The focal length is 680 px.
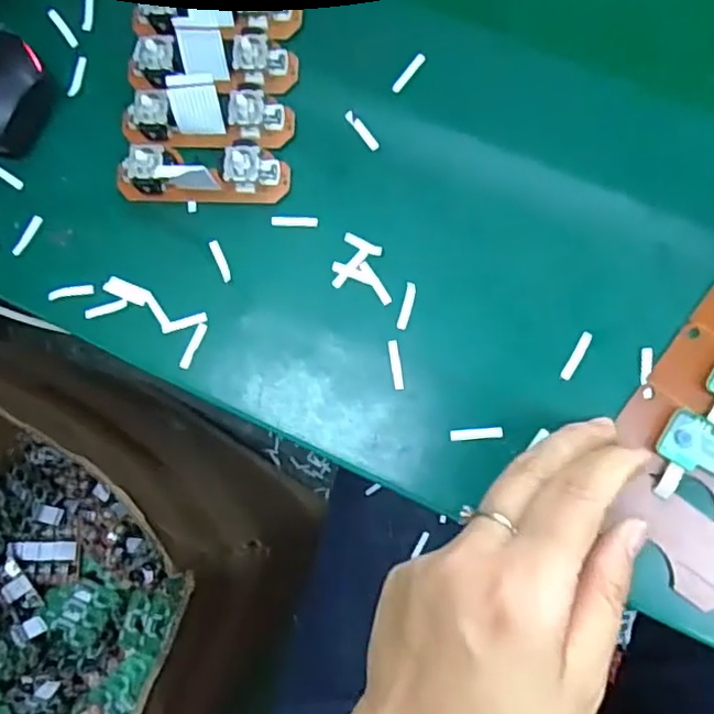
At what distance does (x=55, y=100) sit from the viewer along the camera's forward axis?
0.32 metres

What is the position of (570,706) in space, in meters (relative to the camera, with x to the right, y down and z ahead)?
(0.066, 0.108, 0.208)

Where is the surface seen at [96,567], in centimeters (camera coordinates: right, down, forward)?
(-32.2, 25.9, 83.8)

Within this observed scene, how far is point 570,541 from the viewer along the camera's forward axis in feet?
0.70

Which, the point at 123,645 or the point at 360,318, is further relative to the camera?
the point at 123,645

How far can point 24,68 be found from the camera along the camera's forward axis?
0.30 metres

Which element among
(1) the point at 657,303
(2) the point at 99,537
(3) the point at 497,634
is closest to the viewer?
(3) the point at 497,634

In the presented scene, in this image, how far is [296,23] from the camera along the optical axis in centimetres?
30.4

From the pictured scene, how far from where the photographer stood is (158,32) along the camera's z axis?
0.30 meters

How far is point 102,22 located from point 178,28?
5.7 centimetres

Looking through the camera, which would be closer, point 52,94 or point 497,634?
point 497,634

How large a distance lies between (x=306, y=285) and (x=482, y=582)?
14.6 cm

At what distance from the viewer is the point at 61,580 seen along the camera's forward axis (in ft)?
2.76

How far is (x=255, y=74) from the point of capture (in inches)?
11.78

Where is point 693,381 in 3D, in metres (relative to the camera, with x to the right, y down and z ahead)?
(0.134, 0.010, 0.268)

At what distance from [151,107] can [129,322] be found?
0.306 ft

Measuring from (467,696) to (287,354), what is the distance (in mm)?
151

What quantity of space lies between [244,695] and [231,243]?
0.52 meters

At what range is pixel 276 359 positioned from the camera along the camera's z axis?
0.958 ft

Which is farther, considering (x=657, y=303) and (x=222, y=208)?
(x=222, y=208)

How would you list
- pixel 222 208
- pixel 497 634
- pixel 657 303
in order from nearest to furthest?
pixel 497 634, pixel 657 303, pixel 222 208

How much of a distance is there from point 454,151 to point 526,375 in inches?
4.01

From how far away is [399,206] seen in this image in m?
0.29
